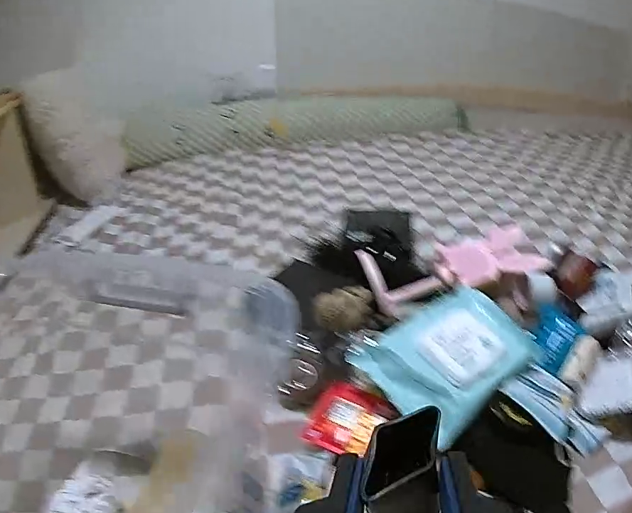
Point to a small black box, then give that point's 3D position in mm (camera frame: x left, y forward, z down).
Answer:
(401, 462), at (-22, 106, 55)

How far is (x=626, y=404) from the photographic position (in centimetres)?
30.8

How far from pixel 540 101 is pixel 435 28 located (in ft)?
1.440

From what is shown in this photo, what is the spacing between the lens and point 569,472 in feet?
0.950

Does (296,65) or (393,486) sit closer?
(393,486)

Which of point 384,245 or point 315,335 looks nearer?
point 315,335

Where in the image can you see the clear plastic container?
[119,366]

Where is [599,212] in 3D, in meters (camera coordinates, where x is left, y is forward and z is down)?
(-0.541, 0.726, -0.114)

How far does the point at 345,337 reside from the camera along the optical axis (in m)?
0.404

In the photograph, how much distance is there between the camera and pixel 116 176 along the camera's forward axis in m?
0.942

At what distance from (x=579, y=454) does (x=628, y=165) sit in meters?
0.958

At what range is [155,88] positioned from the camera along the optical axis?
1.085 metres

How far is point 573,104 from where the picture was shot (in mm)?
1261

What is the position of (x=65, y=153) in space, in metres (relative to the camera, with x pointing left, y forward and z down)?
(0.534, 0.803, -0.245)

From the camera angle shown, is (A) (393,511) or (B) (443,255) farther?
(B) (443,255)

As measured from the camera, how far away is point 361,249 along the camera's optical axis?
54.8cm

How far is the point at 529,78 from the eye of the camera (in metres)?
1.206

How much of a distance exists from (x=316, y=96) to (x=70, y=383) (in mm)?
966

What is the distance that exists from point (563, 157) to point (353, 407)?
935mm
